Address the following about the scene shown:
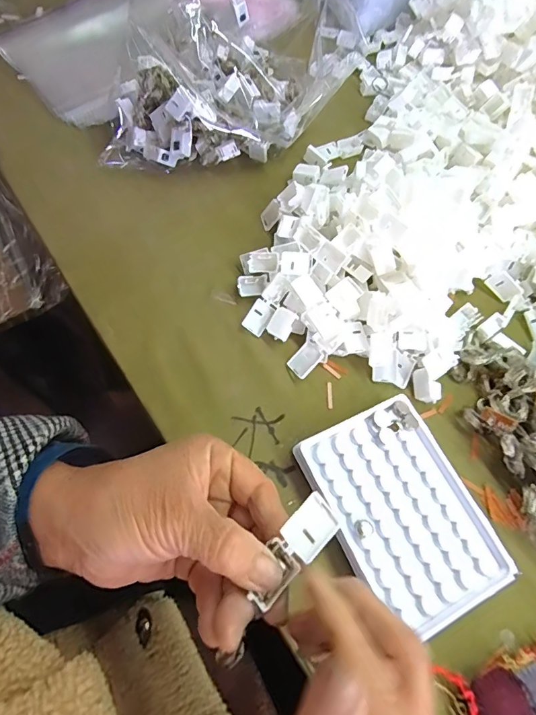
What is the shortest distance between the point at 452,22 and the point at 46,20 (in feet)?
1.563

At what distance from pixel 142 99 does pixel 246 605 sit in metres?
0.400

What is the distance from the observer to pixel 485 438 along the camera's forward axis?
369mm

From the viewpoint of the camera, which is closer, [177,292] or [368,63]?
[177,292]

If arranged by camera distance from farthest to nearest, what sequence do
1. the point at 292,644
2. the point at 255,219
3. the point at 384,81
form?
the point at 384,81 → the point at 255,219 → the point at 292,644

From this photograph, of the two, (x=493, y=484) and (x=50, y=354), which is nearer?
(x=493, y=484)

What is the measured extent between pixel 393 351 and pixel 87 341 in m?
0.806

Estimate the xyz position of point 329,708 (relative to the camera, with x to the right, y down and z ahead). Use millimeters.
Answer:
(19, 120, 175)

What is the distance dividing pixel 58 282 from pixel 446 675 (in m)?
0.426

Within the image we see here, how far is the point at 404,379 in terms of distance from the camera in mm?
373

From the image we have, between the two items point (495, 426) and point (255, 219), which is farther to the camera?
point (255, 219)

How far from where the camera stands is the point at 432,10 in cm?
47.0

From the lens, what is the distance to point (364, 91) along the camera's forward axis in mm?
488

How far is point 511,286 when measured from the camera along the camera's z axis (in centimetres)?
41.4

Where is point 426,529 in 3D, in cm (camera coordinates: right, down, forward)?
(10.4, 11.1, 32.6)

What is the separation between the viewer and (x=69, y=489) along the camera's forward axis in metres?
0.226

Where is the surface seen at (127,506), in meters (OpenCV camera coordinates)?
(-0.070, 0.069, 0.215)

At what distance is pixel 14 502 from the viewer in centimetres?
22.7

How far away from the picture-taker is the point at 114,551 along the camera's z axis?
0.713ft

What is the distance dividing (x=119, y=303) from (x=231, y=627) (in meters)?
0.249

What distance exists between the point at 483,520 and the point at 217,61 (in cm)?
47.8

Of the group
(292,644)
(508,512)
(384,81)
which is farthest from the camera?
(384,81)

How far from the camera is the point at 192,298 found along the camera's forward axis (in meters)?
0.369
